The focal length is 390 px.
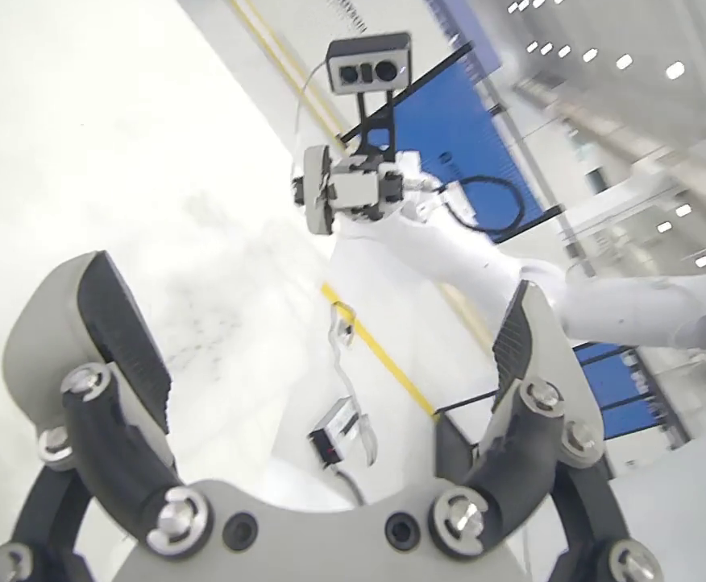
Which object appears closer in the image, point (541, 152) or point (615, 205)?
point (615, 205)

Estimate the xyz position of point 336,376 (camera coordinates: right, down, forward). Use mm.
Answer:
(-88, 451, 2072)

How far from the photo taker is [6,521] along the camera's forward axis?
193 millimetres

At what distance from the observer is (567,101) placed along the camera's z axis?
20.012ft

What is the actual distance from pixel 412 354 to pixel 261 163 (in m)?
2.375

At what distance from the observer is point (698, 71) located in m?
4.759

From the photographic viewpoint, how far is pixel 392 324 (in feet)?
8.886

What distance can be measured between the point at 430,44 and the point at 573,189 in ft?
14.674

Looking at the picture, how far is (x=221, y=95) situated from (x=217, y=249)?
0.301 metres

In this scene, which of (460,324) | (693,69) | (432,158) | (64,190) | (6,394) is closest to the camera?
(6,394)

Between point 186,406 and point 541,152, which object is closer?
point 186,406

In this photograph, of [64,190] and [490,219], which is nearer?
[64,190]

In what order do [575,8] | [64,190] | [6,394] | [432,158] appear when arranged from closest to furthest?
[6,394]
[64,190]
[432,158]
[575,8]

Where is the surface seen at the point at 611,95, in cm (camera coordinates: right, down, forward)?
(413.0, -311.0, 599.2)

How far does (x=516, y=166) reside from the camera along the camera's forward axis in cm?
310.4

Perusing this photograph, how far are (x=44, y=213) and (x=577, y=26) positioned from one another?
7451 mm

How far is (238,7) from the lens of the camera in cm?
260.4

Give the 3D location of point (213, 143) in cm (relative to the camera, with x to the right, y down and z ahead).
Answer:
(-18.9, -19.9, 49.8)

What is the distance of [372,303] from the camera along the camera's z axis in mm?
2588

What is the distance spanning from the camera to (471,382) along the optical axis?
3.683 metres

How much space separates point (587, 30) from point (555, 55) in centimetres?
52.5

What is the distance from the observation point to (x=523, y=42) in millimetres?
5837

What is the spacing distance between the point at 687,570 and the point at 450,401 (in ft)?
9.508
